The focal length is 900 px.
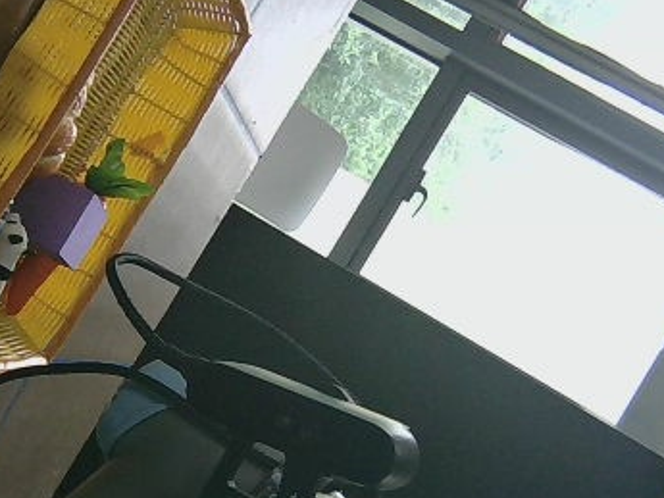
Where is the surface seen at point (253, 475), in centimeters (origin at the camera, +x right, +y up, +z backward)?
(-3.6, -10.3, -39.8)

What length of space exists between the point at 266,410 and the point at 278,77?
1.029 m

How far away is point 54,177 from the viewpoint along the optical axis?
0.735 m

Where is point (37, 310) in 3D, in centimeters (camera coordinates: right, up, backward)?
(-28.6, -6.0, -85.6)

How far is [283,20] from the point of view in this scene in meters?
1.196

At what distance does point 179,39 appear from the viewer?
88.0 cm

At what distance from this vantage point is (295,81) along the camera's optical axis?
1412mm

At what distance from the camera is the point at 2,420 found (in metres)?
1.014

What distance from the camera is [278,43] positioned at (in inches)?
48.27

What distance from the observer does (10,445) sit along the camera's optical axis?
3.539 feet

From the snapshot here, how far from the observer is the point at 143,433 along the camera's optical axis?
463 millimetres

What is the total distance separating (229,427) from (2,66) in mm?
416

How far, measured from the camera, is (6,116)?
0.629m

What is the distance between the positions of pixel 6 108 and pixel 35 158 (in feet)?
0.170

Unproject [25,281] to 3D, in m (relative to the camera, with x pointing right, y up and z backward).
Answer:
(-0.280, -0.030, -0.806)
